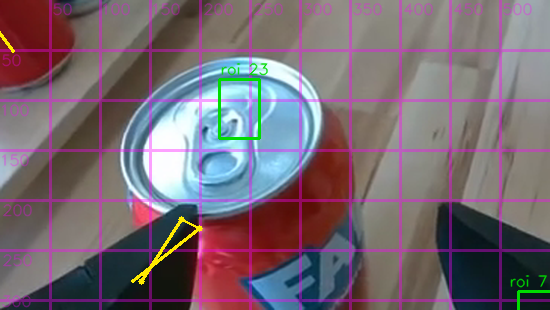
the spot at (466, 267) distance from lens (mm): 93
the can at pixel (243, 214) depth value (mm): 112
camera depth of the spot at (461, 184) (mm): 243
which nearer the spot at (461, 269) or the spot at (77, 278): spot at (77, 278)
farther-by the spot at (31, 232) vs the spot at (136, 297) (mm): 209
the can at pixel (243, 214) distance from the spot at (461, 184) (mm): 166
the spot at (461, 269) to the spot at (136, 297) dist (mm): 61
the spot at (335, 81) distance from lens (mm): 309
